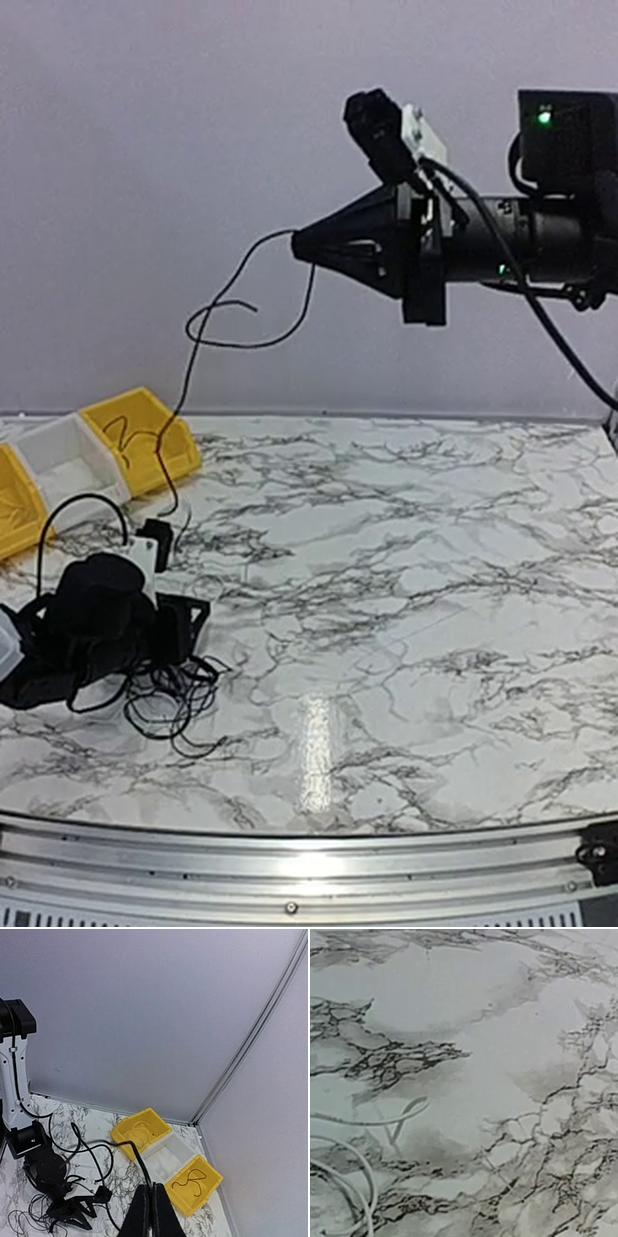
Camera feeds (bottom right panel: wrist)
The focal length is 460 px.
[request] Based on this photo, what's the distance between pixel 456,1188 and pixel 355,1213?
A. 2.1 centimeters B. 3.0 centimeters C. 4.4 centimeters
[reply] C
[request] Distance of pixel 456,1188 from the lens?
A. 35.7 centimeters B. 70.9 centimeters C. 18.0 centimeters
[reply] C
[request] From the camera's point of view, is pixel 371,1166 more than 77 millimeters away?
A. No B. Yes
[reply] B
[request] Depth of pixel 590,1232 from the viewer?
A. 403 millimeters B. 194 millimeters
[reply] B
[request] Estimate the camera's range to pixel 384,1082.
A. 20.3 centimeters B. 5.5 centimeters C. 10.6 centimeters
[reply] A
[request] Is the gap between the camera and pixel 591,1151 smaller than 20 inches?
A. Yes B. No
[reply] A
